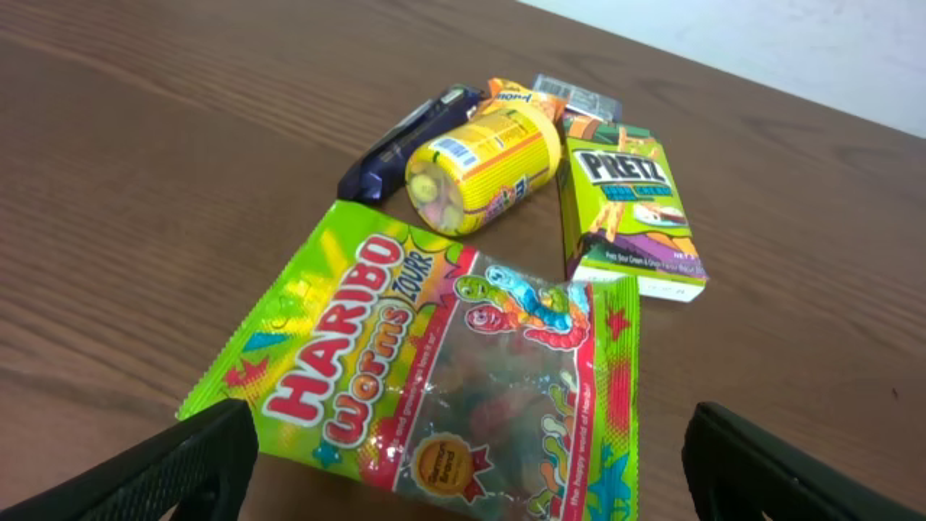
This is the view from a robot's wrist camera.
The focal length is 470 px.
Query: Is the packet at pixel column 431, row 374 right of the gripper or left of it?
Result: Left
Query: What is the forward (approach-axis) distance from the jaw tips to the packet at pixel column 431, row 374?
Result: 9.4 centimetres
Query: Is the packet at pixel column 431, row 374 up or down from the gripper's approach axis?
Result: Down
